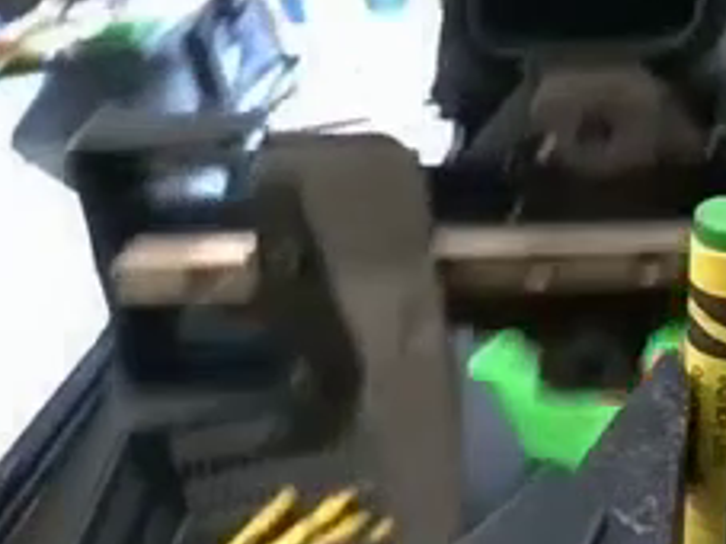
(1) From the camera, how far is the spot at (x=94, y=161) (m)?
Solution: 0.190
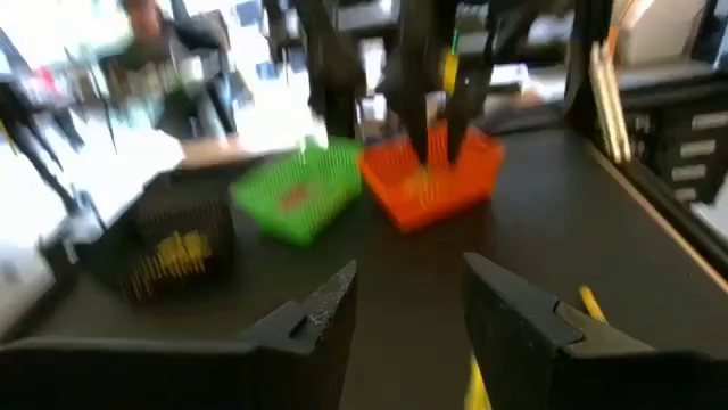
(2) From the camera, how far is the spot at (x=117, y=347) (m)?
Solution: 0.036
